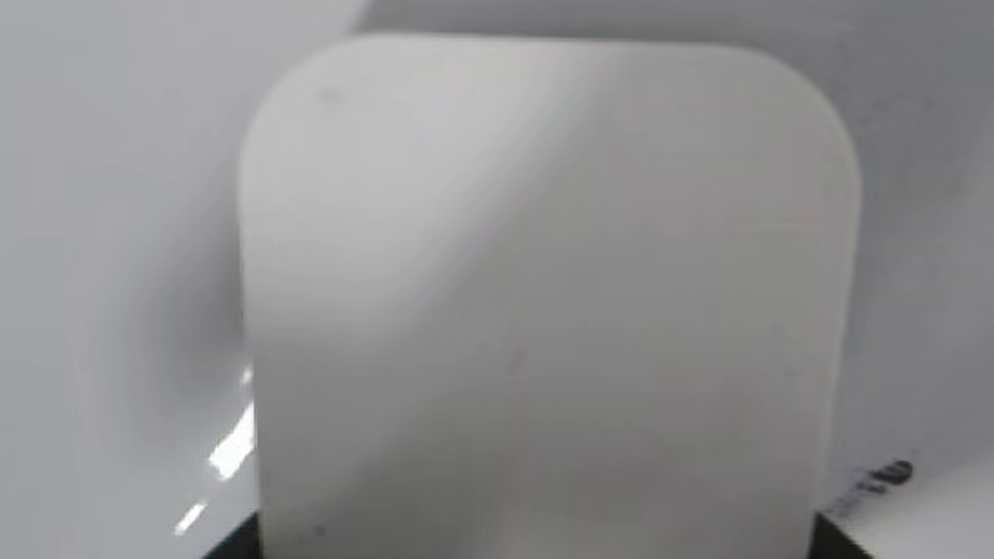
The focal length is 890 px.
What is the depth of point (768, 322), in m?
0.092
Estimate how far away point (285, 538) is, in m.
0.101
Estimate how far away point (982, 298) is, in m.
0.139
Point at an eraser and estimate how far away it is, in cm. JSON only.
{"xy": [548, 333], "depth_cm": 9.2}
